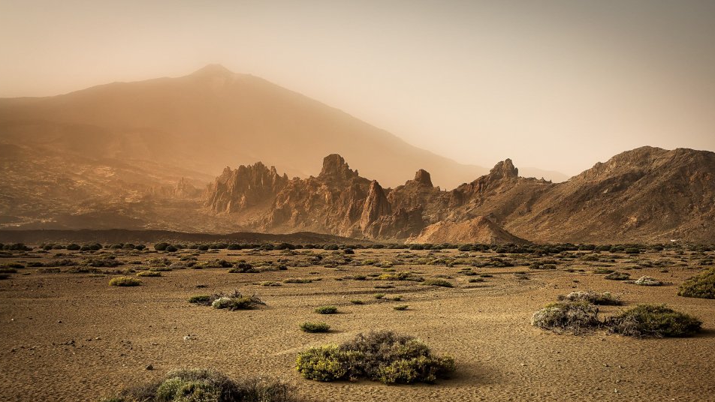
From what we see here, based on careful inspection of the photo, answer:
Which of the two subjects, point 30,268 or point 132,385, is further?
point 30,268

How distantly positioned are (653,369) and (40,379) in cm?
1432

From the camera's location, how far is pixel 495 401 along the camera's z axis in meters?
8.54

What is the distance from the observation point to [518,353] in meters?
12.0

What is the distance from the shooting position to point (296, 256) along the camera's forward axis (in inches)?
2217

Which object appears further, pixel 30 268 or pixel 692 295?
pixel 30 268

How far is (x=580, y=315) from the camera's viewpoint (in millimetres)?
14745

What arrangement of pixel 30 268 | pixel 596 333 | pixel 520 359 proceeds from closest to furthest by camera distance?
pixel 520 359 < pixel 596 333 < pixel 30 268

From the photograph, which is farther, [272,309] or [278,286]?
[278,286]

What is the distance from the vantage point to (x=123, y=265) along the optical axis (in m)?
40.1

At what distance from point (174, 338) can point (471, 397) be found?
9476mm

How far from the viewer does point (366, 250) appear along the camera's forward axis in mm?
74391

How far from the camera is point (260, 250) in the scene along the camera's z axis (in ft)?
224

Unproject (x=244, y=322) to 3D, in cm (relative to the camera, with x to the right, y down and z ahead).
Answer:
(-425, 458, 1634)

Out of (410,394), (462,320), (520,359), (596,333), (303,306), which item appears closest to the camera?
(410,394)

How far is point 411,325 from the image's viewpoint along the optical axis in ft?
51.5

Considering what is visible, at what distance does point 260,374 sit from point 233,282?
20418mm

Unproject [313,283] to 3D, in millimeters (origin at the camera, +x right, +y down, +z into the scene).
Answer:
(-2904, 5524, 28663)

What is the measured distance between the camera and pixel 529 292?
82.1ft

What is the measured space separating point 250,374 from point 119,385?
8.92 ft

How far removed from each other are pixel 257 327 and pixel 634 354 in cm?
1173

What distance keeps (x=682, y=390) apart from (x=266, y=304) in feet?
52.9

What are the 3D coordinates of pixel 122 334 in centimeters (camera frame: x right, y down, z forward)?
(-768, 438, 1426)
